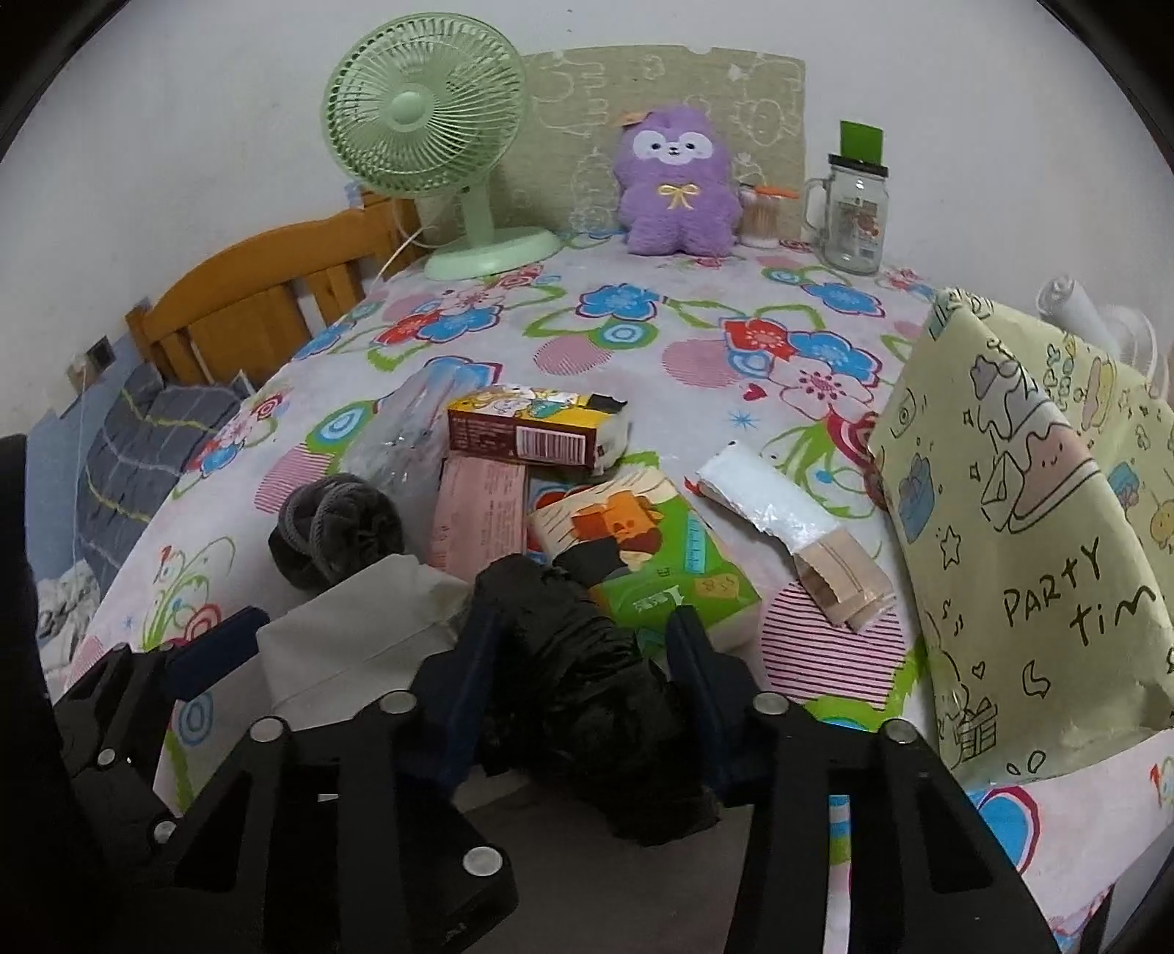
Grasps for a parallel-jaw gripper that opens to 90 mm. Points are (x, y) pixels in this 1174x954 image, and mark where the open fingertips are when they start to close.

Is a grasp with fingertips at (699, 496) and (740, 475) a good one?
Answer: No

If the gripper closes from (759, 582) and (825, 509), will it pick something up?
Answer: No

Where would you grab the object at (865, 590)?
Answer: [[699, 561], [792, 466]]

